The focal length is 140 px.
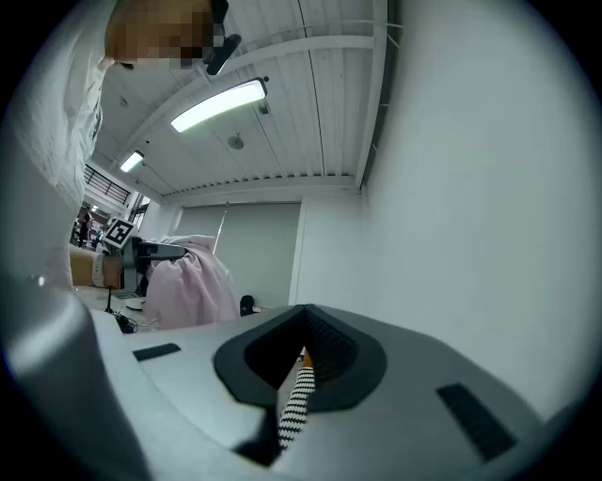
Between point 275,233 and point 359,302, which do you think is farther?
point 275,233

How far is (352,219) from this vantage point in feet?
6.51

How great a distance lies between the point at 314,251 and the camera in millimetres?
1903

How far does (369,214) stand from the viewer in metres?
1.86

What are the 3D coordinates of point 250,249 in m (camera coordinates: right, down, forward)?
(-0.894, 0.218, 2.334)

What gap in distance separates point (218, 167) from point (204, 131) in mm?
765

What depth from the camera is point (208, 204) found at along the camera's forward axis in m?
2.90

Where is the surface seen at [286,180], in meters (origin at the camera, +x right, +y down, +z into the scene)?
(-0.287, -0.963, 2.341)

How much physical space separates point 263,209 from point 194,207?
2.08 metres

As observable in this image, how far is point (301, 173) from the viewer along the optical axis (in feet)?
7.37

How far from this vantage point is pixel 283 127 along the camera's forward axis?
1.46 m

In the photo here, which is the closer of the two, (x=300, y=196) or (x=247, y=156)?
(x=247, y=156)

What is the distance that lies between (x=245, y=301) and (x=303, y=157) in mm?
2331

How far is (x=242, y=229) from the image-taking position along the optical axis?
8.212 feet

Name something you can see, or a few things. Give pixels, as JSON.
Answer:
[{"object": "cloth", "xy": [189, 287]}]

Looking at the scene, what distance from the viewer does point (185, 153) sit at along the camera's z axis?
1.79 m

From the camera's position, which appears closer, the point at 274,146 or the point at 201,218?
the point at 274,146

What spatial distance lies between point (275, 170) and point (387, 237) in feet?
6.46
